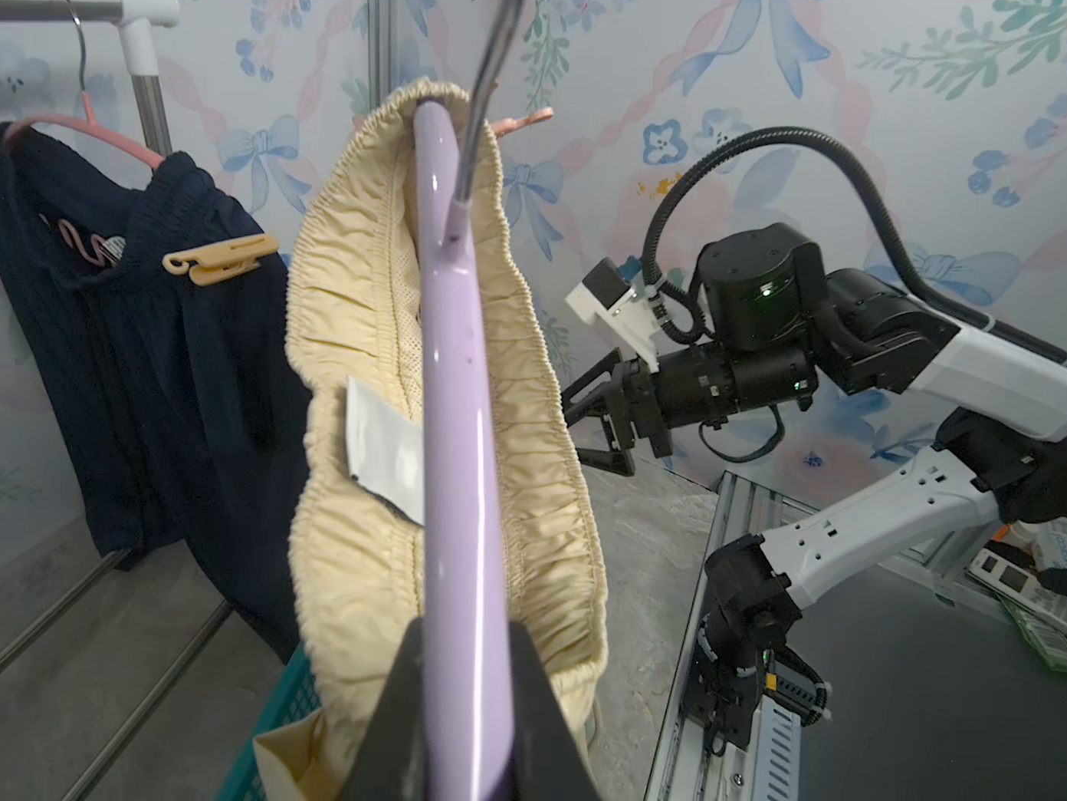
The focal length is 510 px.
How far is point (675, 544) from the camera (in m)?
0.735
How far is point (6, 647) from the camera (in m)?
0.530
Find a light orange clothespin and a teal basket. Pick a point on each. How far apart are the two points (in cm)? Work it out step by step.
Light orange clothespin: at (226, 258), depth ≈ 32.4 cm
Teal basket: at (283, 710), depth ≈ 43.5 cm
Difference across the image ≈ 33.9 cm
Depth difference = 43.5 - 32.4 = 11.1 cm
Straight-line distance = sqrt(difference across the image^2 + depth difference^2) = sqrt(33.9^2 + 11.1^2) = 35.7 cm
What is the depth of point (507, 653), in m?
0.072
